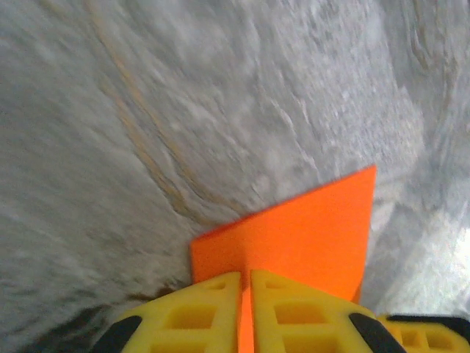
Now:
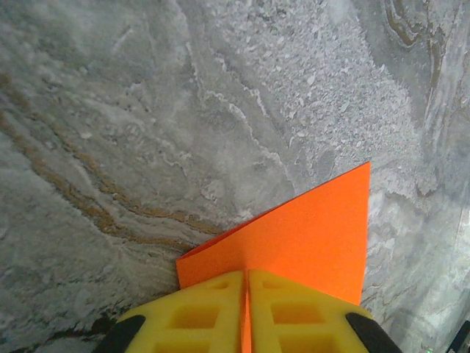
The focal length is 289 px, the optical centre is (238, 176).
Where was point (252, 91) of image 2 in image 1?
[299, 101]
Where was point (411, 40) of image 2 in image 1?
[429, 66]
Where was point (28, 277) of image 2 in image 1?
[117, 243]
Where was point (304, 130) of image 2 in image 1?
[335, 139]
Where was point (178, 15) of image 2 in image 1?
[252, 32]
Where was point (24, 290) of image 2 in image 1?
[113, 254]
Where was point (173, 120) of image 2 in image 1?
[239, 121]
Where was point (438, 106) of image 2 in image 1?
[447, 128]
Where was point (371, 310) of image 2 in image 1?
[374, 313]
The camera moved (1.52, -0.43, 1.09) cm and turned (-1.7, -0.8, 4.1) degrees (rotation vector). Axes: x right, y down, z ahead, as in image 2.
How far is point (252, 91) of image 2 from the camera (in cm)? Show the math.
In image 1: (299, 101)
Lens distortion: small
Corrected for the turn = (299, 101) rotated by (1.7, 0.8, -4.1) degrees = (298, 87)
Disparity in x = 298 - 252 = 46 px
Pixels from centre = 298 - 238 = 60 px
Depth = (focal length · move right - pixels from centre · move ahead) / disparity = (289 · 1.52 - 60 · 1.09) / 46 = (439.28 - 65.4) / 46 = 373.88 / 46 = 8.1 cm
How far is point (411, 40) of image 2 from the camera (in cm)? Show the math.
In image 1: (429, 66)
Lens distortion: small
Corrected for the turn = (429, 66) rotated by (1.7, 0.8, -4.1) degrees = (428, 41)
Disparity in x = 428 - 411 = 17 px
Pixels from centre = 428 - 238 = 190 px
Depth = (focal length · move right - pixels from centre · move ahead) / disparity = (289 · 1.52 - 190 · 1.09) / 17 = (439.28 - 207.1) / 17 = 232.18 / 17 = 13.7 cm
